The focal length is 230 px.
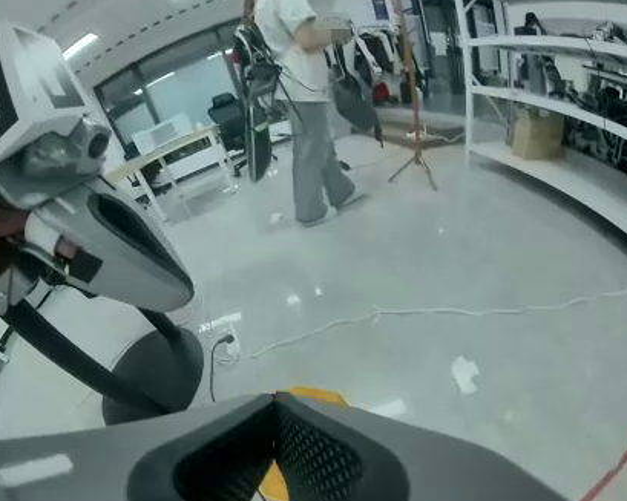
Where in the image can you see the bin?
(319,397)

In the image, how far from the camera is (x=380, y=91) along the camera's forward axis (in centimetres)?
398.4

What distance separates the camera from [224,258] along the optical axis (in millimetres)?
1414

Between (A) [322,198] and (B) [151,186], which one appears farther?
(B) [151,186]

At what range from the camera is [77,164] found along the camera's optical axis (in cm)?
9.8

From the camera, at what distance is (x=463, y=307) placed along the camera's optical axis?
0.80 metres

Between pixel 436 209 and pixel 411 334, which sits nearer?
pixel 411 334

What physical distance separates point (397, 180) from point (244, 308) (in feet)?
5.00

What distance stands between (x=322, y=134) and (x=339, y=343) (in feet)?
3.66

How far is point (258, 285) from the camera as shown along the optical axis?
112.7 centimetres

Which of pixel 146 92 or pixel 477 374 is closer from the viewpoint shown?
pixel 477 374

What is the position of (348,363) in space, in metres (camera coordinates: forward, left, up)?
(0.711, -0.124, -0.369)

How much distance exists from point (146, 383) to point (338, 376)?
797 millimetres

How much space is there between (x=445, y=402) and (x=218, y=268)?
1.28 m

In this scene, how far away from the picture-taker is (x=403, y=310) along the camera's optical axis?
2.775 ft

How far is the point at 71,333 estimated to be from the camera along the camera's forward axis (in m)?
1.07

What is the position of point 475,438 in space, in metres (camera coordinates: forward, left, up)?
(0.446, -0.458, -0.476)

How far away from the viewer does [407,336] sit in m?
0.75
